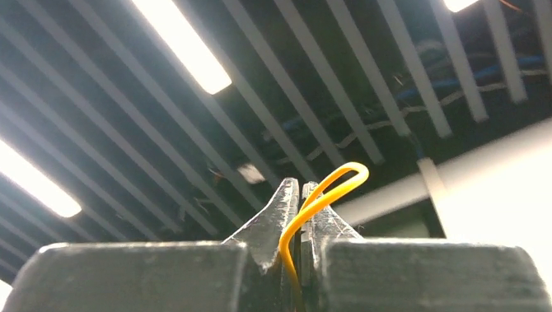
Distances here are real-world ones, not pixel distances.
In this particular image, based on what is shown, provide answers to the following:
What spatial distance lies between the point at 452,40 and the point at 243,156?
32.72 inches

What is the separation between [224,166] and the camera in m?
1.39

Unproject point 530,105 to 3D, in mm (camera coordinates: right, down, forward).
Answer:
(844, -166, 1103)

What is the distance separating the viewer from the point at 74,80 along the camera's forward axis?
1330 millimetres

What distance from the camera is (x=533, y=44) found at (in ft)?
3.45

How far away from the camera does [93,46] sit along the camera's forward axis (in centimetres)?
125.5

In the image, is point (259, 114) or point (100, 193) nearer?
point (259, 114)

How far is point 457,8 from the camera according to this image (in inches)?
38.98

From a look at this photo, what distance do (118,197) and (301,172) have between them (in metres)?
0.83

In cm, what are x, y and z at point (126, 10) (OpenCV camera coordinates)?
(-47.7, -46.9, 116.0)

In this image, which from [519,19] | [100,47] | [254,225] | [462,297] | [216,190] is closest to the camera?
[462,297]

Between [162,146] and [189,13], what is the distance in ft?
1.71

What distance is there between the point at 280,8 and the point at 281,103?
32.3 centimetres

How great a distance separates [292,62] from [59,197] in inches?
45.16

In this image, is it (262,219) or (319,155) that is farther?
(319,155)

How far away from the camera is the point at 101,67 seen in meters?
1.29

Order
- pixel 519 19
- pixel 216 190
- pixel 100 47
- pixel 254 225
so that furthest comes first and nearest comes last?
1. pixel 216 190
2. pixel 100 47
3. pixel 519 19
4. pixel 254 225

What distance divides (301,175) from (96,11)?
88.2cm

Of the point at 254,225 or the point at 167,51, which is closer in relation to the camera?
the point at 254,225

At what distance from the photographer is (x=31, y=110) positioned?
55.89 inches

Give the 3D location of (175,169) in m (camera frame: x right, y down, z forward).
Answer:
(-0.404, 0.053, 1.491)

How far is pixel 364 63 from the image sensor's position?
1.09 meters

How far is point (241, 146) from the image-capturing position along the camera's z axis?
1.32 meters
